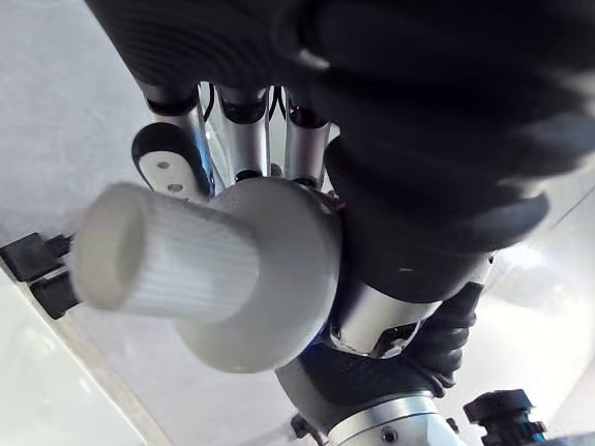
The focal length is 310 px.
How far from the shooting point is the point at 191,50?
0.067 meters

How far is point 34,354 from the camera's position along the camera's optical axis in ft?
1.099

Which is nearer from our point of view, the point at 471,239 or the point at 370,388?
the point at 471,239

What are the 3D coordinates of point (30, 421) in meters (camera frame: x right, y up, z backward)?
(-0.276, -0.206, -0.327)

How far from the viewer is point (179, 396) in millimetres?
523

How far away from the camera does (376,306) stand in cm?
7.9

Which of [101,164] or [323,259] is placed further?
[101,164]

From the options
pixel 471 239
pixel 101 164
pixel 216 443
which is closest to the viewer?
pixel 471 239

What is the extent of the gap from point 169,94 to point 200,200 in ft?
0.135

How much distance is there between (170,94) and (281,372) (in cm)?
11.0

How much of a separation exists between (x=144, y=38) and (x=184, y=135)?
37 mm

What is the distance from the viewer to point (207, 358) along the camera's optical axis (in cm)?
7.6

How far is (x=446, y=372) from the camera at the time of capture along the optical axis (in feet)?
0.352

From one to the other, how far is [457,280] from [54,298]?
0.435m

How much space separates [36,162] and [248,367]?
48.2cm

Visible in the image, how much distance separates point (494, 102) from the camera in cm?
4.7

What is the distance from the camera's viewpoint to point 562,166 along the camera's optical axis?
53 millimetres

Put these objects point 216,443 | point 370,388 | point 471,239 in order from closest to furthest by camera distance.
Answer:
point 471,239, point 370,388, point 216,443

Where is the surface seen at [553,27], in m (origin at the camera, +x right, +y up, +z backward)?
(0.033, 0.025, -0.039)

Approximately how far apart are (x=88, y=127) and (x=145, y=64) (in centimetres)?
45.3

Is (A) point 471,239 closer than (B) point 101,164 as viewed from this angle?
Yes

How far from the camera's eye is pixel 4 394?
316 millimetres

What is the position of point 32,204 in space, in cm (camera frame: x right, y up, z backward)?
(-33.7, 2.3, -41.7)
